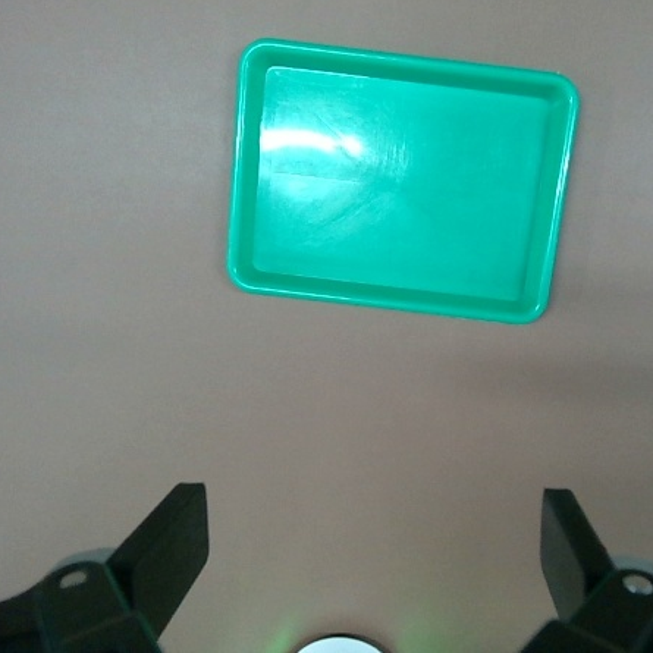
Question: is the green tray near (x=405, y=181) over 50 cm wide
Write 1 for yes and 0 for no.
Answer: 0

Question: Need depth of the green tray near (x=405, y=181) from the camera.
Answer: 597 mm

